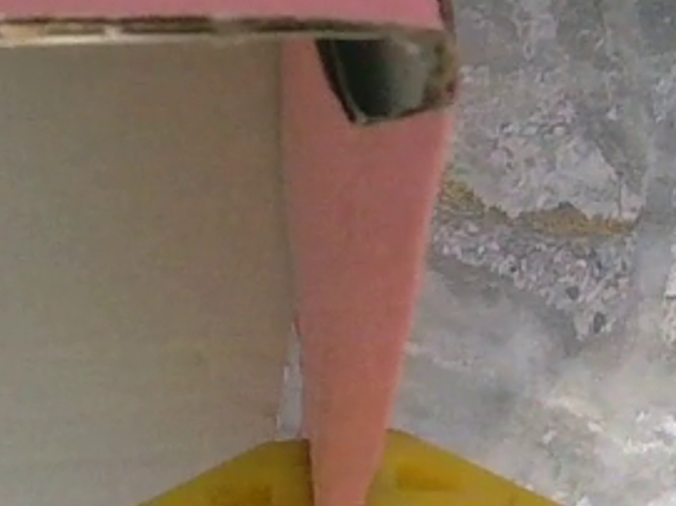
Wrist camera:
what depth is the point at x=592, y=155 at
Answer in cm. Roughly is fine.
16 centimeters
What's the depth of the point at x=76, y=372 in this frame (cm)? Roughly is fine.
12 centimeters
which is deeper the point at x=355, y=472 or the point at x=597, y=497
the point at x=597, y=497
is the point at x=624, y=275 closer than 10 centimeters to the camera
(Y/N)
N
Could you estimate how far the point at x=467, y=188 is from the camera (cm)? Roughly is fine.
15 centimeters
depth from camera for the point at x=609, y=482
Answer in cm. Roughly is fine.
17 centimeters
What distance is there between the point at x=355, y=472 and the point at x=592, y=155 (cm)? Roughly is fine.
9 centimeters
